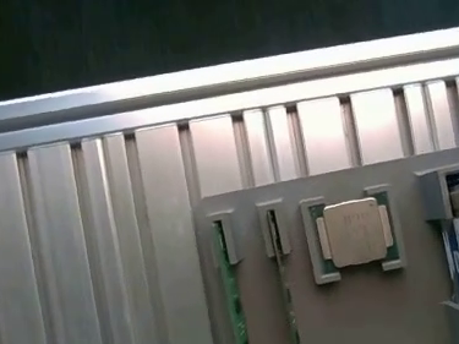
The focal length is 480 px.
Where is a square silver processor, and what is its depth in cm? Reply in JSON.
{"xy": [353, 234], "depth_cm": 33.0}
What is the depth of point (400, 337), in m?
0.344
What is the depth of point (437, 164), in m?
0.348
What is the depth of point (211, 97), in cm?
35.3
